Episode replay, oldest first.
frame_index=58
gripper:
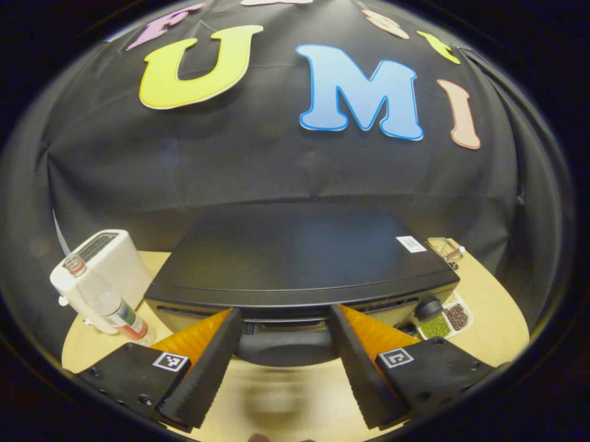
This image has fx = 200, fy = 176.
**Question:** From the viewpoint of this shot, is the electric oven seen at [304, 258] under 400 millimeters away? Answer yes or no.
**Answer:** yes

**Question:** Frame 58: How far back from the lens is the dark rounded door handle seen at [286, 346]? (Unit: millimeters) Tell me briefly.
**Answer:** Approximately 118 millimeters.

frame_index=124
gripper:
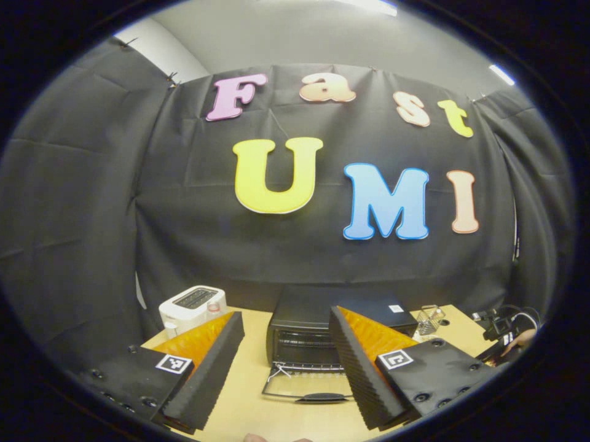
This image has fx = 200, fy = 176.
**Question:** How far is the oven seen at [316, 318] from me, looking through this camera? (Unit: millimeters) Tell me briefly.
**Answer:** About 388 millimeters from the camera.

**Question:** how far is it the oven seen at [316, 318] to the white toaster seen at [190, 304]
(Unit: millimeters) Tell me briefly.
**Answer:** About 354 millimeters, straight-line.

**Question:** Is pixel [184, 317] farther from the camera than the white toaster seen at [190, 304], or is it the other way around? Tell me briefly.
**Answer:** Farther: the white toaster seen at [190, 304]

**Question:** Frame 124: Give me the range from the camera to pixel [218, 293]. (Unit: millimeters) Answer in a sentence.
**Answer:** Its depth is about 564 millimeters.

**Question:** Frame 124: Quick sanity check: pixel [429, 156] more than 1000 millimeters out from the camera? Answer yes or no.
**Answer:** no

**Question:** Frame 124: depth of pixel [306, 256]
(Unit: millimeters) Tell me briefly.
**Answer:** 717 millimeters from the camera.

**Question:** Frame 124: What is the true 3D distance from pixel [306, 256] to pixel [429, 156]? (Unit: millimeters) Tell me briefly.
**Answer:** approx 727 millimeters

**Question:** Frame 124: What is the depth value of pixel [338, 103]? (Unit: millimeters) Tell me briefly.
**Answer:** Approximately 693 millimeters.

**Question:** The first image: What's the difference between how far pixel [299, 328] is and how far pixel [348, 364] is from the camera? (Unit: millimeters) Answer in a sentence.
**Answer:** Pixel [299, 328] is farther by 70 millimeters.

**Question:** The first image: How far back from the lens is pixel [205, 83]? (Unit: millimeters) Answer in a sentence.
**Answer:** I'd estimate 300 millimeters.

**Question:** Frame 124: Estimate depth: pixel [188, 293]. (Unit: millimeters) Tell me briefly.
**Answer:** Close to 524 millimeters.

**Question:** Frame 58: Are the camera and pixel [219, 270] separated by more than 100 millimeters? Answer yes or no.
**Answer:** yes

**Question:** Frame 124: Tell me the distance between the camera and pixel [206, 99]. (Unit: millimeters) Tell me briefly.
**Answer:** 755 millimeters, roughly.

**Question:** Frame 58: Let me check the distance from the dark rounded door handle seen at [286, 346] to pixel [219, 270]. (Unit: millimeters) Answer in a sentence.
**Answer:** The distance is about 105 millimeters.

